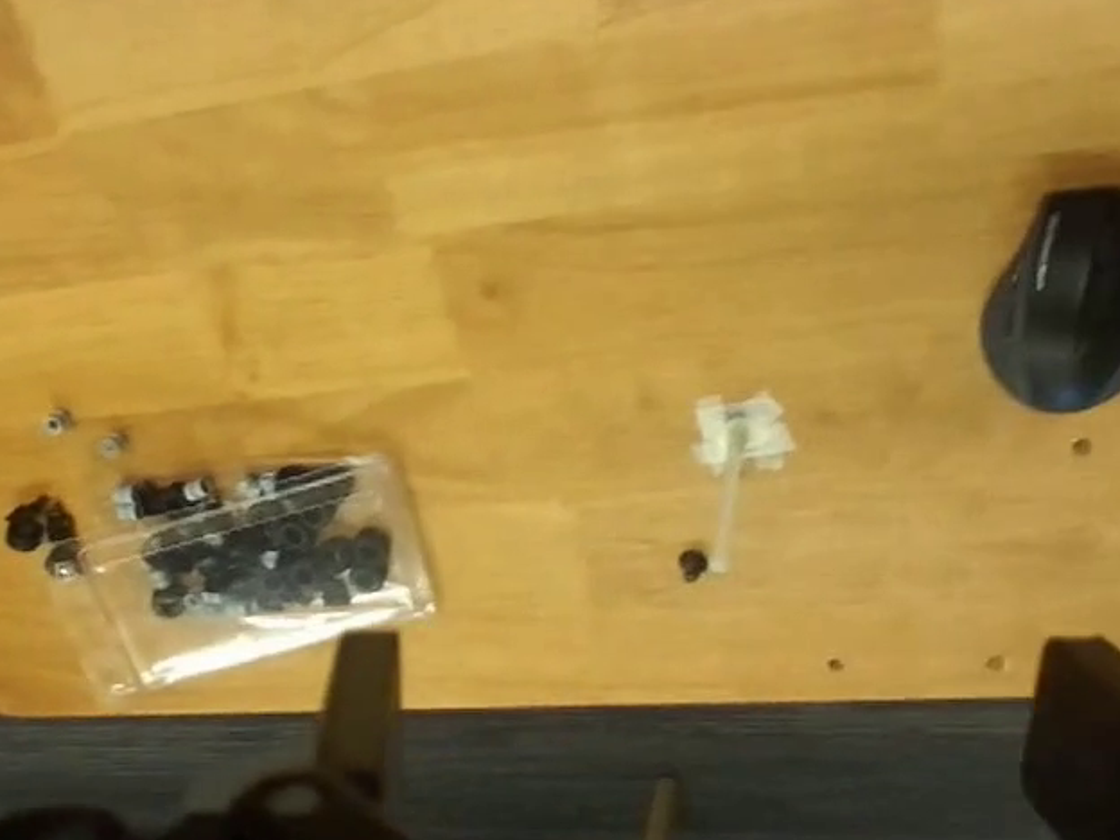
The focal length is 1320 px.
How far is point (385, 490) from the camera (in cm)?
71.9
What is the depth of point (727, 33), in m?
0.54
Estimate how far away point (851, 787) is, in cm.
177.0
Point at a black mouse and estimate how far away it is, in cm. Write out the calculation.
Pixel: (1070, 331)
Opposite edges: (1042, 409), (1116, 188)
Size in pixels = √((1116 − 1042)² + (409 − 188)²) = 233 px
Actual size ≈ 9.5 cm
Depth = focal length × actual size ÷ size in pixels = 1320 × 9.5 ÷ 233 = 53.8 cm
